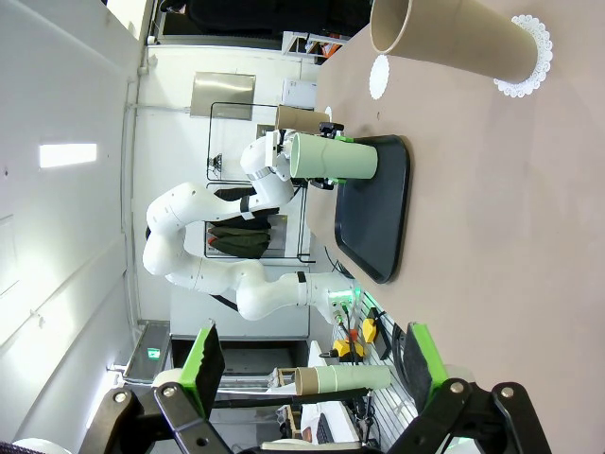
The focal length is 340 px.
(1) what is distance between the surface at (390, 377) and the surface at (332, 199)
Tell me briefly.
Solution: I get 0.513 m.
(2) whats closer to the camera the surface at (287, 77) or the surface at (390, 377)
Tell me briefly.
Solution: Closer: the surface at (390, 377)
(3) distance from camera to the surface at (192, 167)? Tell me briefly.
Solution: Around 3.862 m.
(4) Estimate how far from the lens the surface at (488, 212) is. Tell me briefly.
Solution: The depth is 0.348 m.
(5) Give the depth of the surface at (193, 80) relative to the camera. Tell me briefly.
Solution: Maybe 3.592 m.
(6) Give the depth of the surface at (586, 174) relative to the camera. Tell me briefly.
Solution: Estimated at 0.215 m.
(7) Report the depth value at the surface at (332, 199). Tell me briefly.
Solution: Somewhere near 0.940 m.
